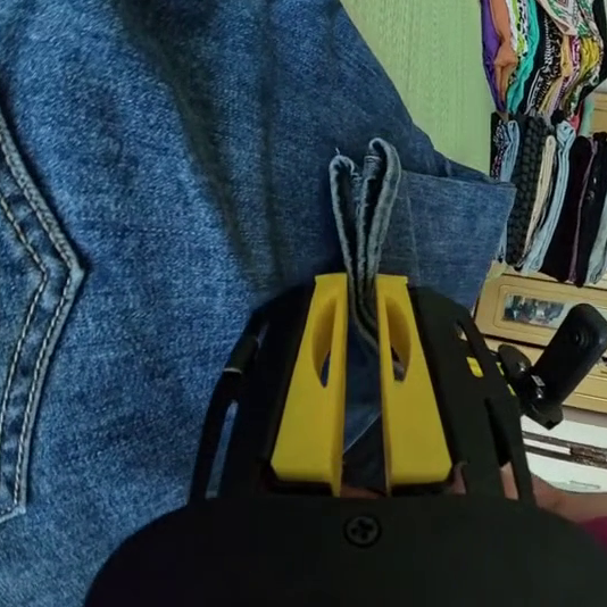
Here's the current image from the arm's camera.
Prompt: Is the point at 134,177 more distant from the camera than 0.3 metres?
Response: no

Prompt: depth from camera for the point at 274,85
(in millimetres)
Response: 199 millimetres

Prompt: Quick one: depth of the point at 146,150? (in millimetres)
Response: 127 millimetres

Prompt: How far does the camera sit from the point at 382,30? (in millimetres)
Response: 307 millimetres

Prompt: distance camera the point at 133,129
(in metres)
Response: 0.119 metres

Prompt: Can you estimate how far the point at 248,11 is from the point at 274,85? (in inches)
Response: 2.3 inches

